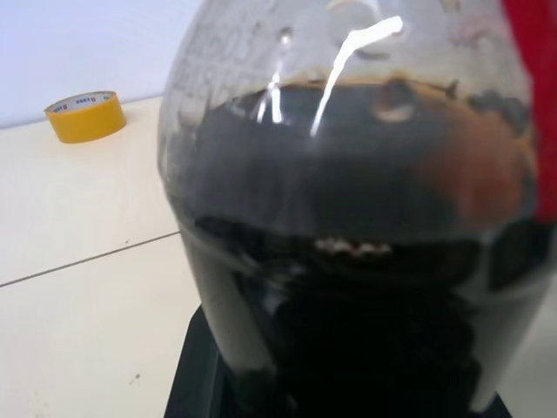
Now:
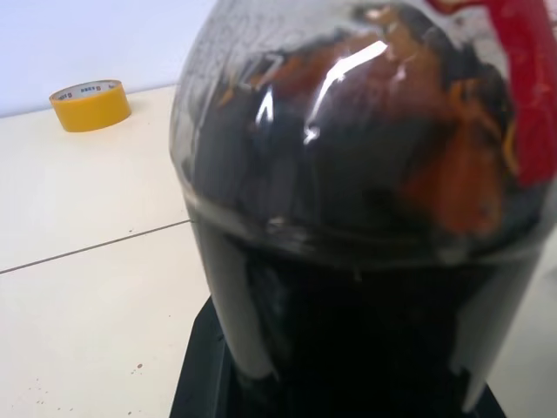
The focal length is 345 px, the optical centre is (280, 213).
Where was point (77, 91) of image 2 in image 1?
[73, 103]
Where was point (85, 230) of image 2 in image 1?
[82, 242]
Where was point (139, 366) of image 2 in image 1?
[137, 376]
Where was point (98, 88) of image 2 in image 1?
[93, 99]
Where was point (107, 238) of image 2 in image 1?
[103, 249]
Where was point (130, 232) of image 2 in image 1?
[127, 243]
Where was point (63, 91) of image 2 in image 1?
[58, 103]
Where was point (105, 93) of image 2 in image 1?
[100, 104]
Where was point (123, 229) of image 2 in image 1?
[118, 240]
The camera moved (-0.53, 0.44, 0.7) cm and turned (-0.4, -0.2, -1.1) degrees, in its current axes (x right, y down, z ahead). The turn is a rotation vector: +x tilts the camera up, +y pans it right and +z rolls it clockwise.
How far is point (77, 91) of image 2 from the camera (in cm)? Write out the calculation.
Same point in image 1: (73, 103)
Lens distortion: small
With the camera's turn undone = (73, 103) rotated by (0.4, 0.2, 1.1) degrees = (76, 97)
Parallax in y = 97 - 91 = 6 px, too small to triangulate
Estimated depth ≈ 43.1 cm
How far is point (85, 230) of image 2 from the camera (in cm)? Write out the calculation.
Same point in image 1: (82, 242)
Lens distortion: small
With the camera's turn undone = (82, 242) rotated by (0.4, 0.2, 1.1) degrees = (83, 236)
Parallax in y = 236 - 230 = 6 px, too small to triangulate
Estimated depth ≈ 23.0 cm
